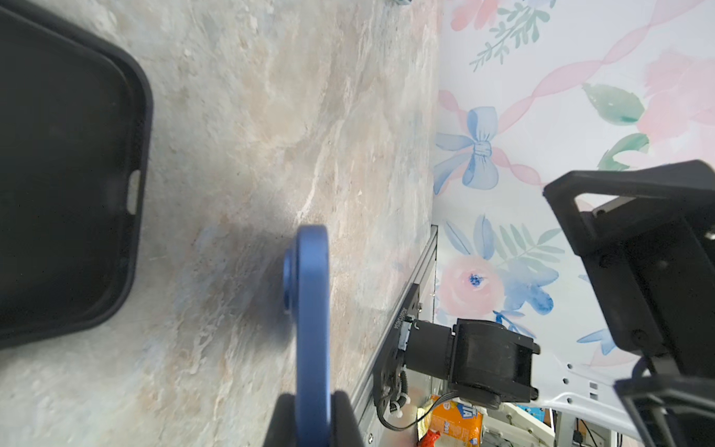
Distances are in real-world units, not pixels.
the point at (96, 115) distance from the point at (219, 127): 5.2 centimetres.
the point at (439, 198) depth (from camera): 74.4 centimetres.
camera-to-point at (213, 11) distance: 12.8 centimetres.
Distance (the point at (213, 11), the point at (439, 198)): 65.3 centimetres.
the point at (281, 367) depth: 21.1 centimetres.
range to the point at (219, 127): 13.8 centimetres.
camera-to-point at (713, 14) distance: 53.0 centimetres.
